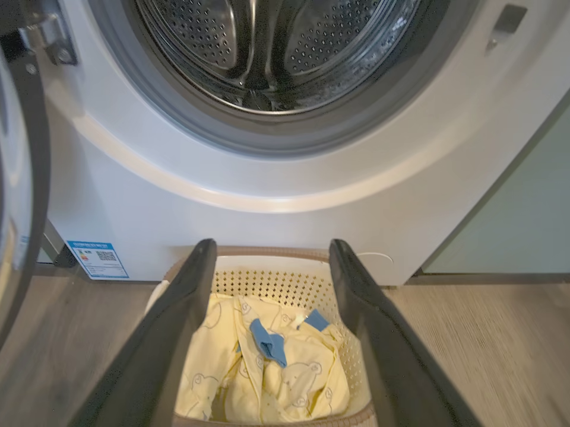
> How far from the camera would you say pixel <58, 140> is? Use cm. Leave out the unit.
29.3
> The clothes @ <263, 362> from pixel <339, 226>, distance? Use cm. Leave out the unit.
21.7
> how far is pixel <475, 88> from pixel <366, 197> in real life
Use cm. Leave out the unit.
16.7
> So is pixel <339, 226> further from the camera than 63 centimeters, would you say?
No
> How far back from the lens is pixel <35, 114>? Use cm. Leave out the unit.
23.2
